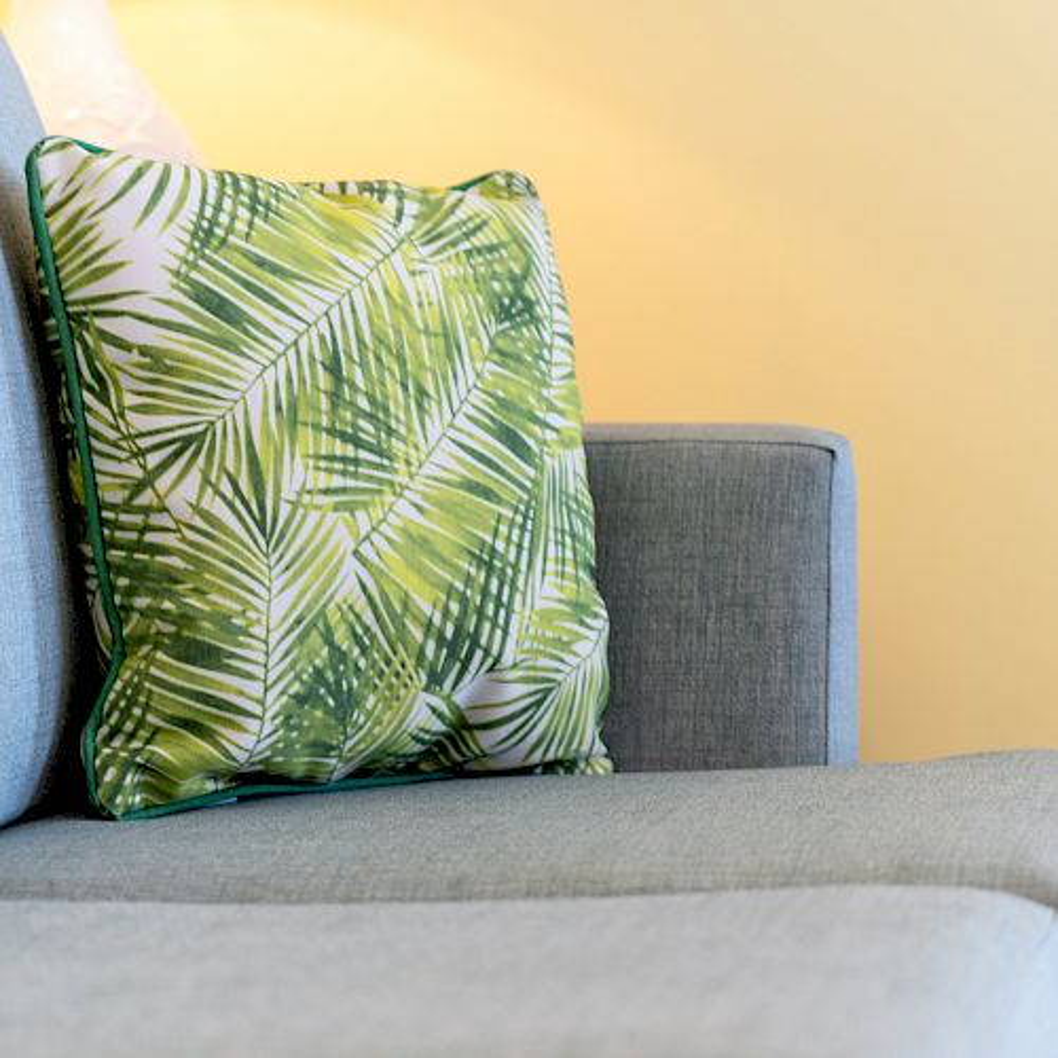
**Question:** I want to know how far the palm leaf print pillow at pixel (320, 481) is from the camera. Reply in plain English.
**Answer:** Relative to the camera, the palm leaf print pillow at pixel (320, 481) sits at a depth of 1.985m.

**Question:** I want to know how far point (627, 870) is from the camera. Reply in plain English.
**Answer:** Relative to the camera, point (627, 870) sits at a depth of 1.717m.

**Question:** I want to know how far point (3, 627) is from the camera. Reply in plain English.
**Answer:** Relative to the camera, point (3, 627) sits at a depth of 1.900m.

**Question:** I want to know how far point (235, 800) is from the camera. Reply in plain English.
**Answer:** Relative to the camera, point (235, 800) sits at a depth of 2.006m.

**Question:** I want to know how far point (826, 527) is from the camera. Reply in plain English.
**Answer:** Relative to the camera, point (826, 527) sits at a depth of 2.240m.

